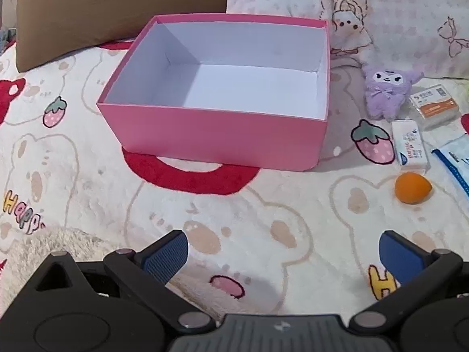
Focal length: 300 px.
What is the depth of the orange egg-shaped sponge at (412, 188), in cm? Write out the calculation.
Real span ≈ 4.3 cm
Edge pixels: (409, 205), (416, 172)
Span in the image = √((416 - 409)² + (205 - 172)²) = 34 px
Distance = focal length · real span / span in the image = 300 · 4.3 / 34 = 37.9 cm
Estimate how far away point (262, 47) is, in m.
0.468
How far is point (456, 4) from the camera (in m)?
0.420
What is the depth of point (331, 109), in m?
0.460
